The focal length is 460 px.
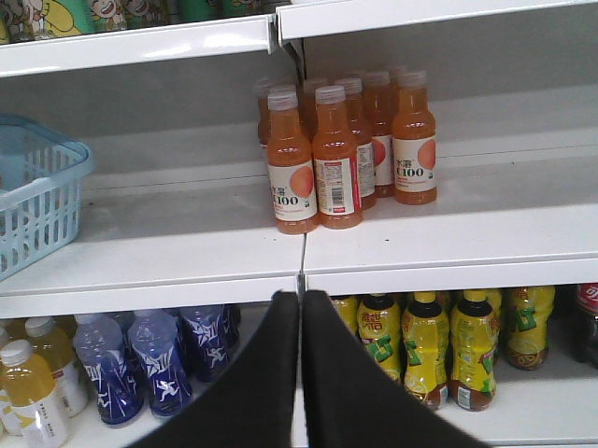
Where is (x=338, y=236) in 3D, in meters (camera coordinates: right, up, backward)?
(0.057, -0.036, -0.646)

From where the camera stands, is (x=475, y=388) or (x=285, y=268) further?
(x=475, y=388)

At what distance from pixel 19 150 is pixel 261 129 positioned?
38.2cm

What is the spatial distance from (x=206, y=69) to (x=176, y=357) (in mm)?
491

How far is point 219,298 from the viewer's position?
0.581 meters

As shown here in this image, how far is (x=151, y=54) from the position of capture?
1.525 ft

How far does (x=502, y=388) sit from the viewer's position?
2.426ft

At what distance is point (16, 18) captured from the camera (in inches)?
21.14

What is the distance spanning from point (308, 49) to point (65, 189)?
45.7cm

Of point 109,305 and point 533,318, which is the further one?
point 533,318

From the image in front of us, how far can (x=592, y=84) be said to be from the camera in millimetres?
784

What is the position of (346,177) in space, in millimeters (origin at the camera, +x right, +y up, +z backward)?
(66, 45, -636)

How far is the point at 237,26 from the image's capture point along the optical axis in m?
0.451

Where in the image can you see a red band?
(586, 299)

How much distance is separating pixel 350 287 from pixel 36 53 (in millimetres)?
424

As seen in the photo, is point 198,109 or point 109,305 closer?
point 109,305

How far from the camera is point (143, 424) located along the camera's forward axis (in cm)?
76.2

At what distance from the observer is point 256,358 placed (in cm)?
8.4
